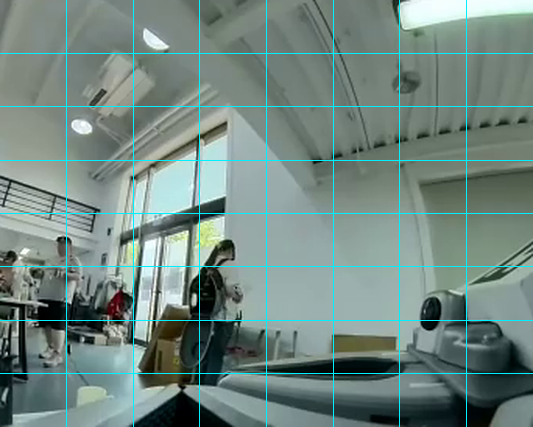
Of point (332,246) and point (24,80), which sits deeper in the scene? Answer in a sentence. From the camera's viewpoint, the farther of point (332,246) and point (24,80) is point (24,80).
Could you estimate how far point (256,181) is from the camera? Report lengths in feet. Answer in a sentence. The estimated depth of point (256,181) from the camera is 11.5 ft.
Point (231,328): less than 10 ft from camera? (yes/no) yes
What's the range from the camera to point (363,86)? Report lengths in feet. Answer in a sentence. The distance from the camera to point (363,86) is 6.8 ft.
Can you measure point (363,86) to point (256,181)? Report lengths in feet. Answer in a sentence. As the crow flies, point (363,86) to point (256,181) is 6.1 ft.
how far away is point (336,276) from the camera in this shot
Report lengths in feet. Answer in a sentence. The camera sees point (336,276) at a depth of 8.4 ft.
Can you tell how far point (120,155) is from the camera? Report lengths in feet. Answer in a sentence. The depth at point (120,155) is 17.6 ft.
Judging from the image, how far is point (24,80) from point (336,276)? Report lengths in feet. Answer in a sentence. Going straight from point (24,80) to point (336,276) covers 24.2 ft.
